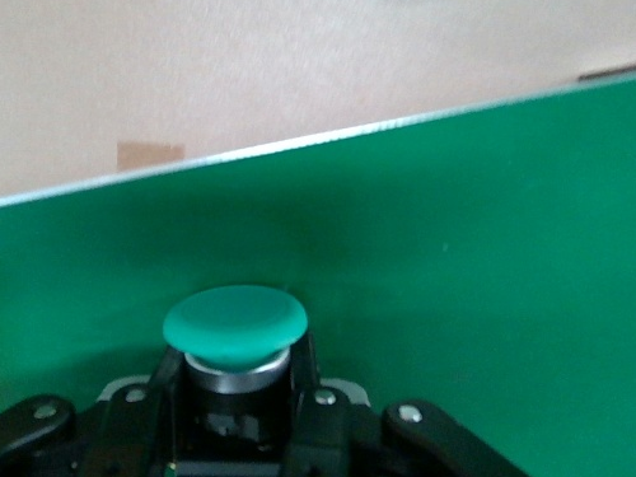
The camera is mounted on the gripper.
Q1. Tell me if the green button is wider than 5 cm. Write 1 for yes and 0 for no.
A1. 0

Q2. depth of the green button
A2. 13.3 cm.

